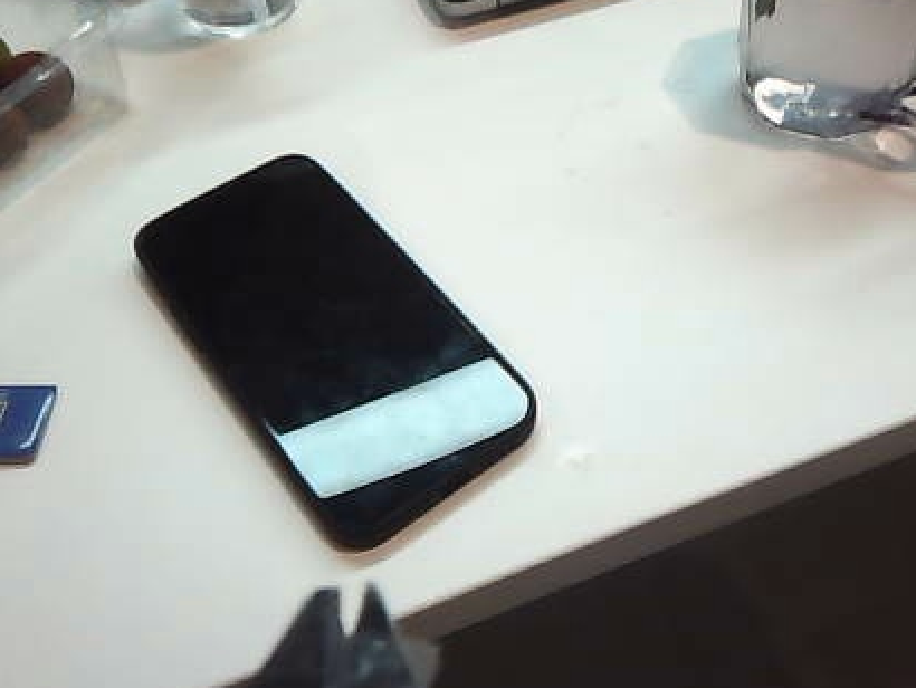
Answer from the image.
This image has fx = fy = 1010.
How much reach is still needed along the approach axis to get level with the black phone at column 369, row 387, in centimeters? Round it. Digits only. 21
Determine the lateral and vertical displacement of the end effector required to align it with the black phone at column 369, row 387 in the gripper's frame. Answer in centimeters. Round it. 2 left, 14 down
